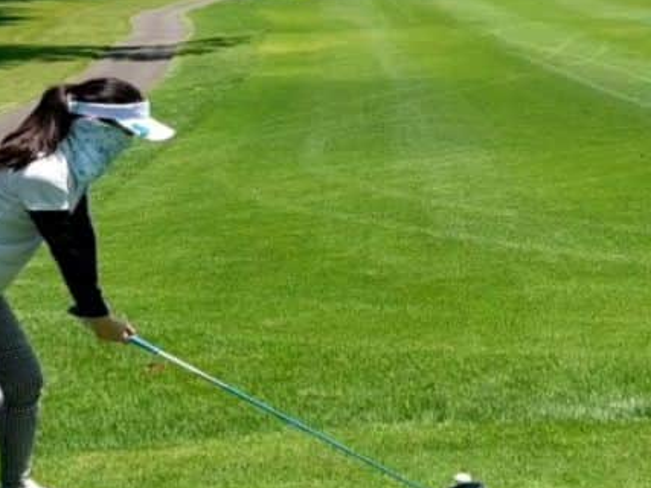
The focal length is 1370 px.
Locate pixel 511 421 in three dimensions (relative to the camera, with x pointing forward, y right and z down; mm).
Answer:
(7470, 1008, 963)

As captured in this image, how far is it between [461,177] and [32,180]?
10332mm

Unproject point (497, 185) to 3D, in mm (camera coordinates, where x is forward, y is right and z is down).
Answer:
(14495, 1815, -619)

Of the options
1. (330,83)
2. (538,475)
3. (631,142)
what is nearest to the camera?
(538,475)

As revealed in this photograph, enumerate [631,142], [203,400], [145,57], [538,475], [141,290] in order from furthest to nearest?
[145,57] → [631,142] → [141,290] → [203,400] → [538,475]

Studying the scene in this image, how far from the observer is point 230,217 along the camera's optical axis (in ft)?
44.5

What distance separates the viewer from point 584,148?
652 inches

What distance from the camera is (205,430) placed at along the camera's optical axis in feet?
24.9

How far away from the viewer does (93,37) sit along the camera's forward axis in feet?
137

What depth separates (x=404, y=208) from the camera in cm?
1354

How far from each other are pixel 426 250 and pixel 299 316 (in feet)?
7.29

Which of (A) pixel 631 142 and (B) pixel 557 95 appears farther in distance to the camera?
(B) pixel 557 95

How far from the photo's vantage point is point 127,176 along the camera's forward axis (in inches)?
661

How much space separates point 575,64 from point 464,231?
14995 millimetres

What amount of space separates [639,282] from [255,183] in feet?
20.7

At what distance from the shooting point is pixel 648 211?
12.7 meters

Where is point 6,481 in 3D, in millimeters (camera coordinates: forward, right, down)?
(5974, -1392, 1035)

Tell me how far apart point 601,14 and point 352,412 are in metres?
32.0

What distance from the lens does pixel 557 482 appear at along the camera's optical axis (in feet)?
20.5

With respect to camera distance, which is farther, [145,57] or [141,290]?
[145,57]

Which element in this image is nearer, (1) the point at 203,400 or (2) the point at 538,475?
(2) the point at 538,475

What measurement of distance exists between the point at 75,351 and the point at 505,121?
11.3 m

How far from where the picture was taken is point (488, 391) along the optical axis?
7.89 meters
